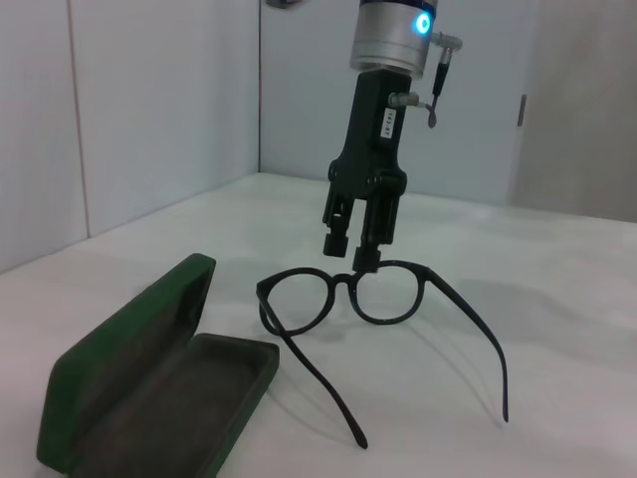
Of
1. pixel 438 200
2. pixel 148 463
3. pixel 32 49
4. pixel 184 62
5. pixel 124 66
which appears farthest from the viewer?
pixel 438 200

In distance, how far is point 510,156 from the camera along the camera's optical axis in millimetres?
836

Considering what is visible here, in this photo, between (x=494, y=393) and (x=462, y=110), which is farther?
(x=462, y=110)

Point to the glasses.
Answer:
[389,294]

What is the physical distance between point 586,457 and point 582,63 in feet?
1.960

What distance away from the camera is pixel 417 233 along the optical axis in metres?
0.719

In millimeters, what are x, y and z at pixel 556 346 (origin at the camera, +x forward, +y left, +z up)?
(471, -188, -80)

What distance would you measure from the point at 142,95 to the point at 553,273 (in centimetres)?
48.1

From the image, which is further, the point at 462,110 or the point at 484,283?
the point at 462,110

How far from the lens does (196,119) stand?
2.618 feet

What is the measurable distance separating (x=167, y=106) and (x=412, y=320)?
41.4 cm

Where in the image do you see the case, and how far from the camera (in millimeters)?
(149,389), 363 millimeters

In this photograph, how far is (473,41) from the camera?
802 mm

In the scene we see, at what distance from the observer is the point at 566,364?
1.460 ft

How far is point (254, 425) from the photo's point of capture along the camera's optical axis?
0.365 metres

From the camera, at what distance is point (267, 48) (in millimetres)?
915

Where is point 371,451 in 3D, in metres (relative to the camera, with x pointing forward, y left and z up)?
(0.346, -0.034, -0.119)

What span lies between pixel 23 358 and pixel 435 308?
1.068 ft

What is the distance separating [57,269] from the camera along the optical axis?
0.576 m
